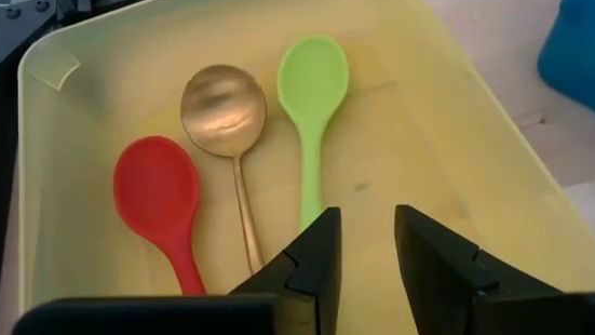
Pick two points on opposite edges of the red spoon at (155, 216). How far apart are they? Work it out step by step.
Physical span ~ 3.6 cm
Edges: (121, 218), (195, 214)
Span in pixels = sqrt((195 - 121)**2 + (218 - 214)**2) = 74 px
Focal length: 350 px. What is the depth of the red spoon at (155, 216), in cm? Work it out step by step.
Depth = focal length * physical span / span in pixels = 350 * 3.6 / 74 = 17.0 cm
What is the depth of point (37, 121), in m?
0.156
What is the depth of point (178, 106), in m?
0.215
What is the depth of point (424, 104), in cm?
20.2
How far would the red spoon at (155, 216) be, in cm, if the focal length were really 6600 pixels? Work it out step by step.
Depth = focal length * physical span / span in pixels = 6600 * 3.6 / 74 = 321.1 cm
